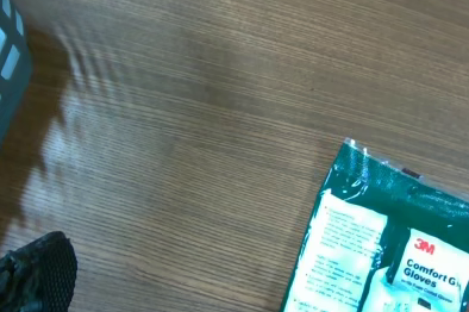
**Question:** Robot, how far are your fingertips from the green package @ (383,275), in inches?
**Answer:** approximately 8.6 inches

